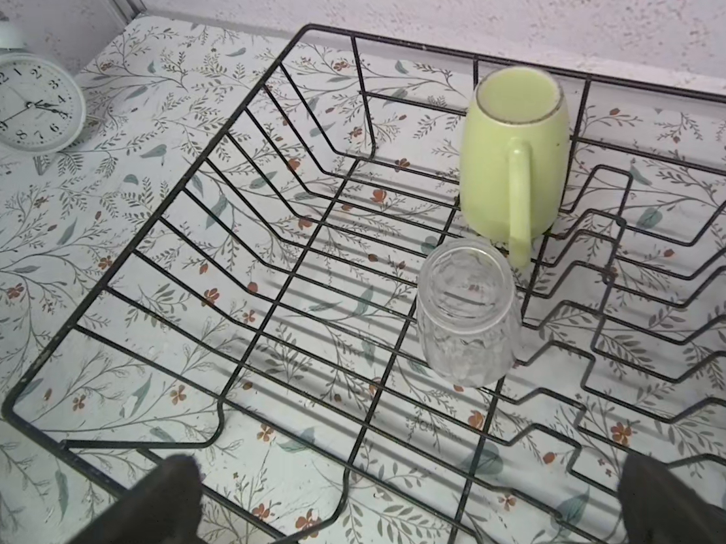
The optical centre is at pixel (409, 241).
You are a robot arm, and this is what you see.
**Express the location of the lime-green mug relative to the camera as a 3D vector in cm, with the axes being x right, y down, z forward.**
6.6, -5.1, 27.9

